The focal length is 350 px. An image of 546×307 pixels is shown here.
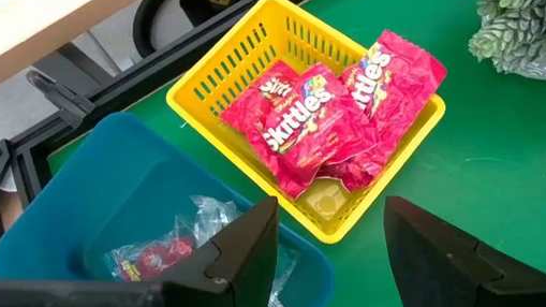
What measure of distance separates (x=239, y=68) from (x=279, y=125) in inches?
2.76

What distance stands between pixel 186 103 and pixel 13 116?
1516mm

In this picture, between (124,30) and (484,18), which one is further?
(124,30)

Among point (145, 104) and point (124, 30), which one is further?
point (124, 30)

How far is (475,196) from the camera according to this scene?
0.241 m

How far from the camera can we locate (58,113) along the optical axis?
12.18 inches

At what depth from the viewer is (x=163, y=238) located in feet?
0.840

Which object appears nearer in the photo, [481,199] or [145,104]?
[481,199]

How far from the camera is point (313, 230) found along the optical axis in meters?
0.197

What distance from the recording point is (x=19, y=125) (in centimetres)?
138.9

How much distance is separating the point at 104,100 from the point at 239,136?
0.125 meters

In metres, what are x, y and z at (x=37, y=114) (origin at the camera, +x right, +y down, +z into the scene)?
(-0.924, -0.154, 1.384)

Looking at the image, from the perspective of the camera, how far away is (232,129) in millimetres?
289

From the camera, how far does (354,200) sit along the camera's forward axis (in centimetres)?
24.6

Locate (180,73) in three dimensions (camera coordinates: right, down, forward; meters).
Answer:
(-0.083, -0.072, 0.317)

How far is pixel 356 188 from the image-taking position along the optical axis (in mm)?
237

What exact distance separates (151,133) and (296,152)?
9.8 cm
